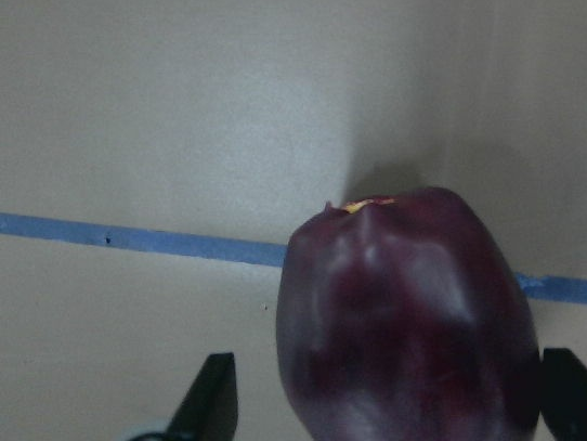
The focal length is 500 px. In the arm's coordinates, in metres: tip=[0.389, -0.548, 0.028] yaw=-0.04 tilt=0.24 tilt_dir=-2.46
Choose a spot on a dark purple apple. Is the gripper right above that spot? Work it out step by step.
Dark purple apple: at (407, 338)
Spot straight below the gripper: (395, 308)
Error right in the picture ≈ 0.009 m
Error up in the picture ≈ 0.027 m, after correcting for the viewing angle (in raw pixels, the point is below the landing spot)
Picture right, in the arm's axes = (cos(yaw), sin(yaw)) = (cos(-0.04), sin(-0.04)) = (0.999, -0.040)
Picture up, in the arm's axes = (-sin(yaw), cos(yaw)) = (0.040, 0.999)
Move = error right * picture right + error up * picture up = 0.009 * (0.999, -0.040) + 0.027 * (0.040, 0.999) = (0.010, 0.027) m
Goal = tip + move = (0.389, -0.548) + (0.010, 0.027) = (0.399, -0.521) m
Distance to move = sqrt(0.010^2 + 0.027^2) = 0.029 m
Lined up (within 0.02 m)? 0.029 >= 0.02, so no
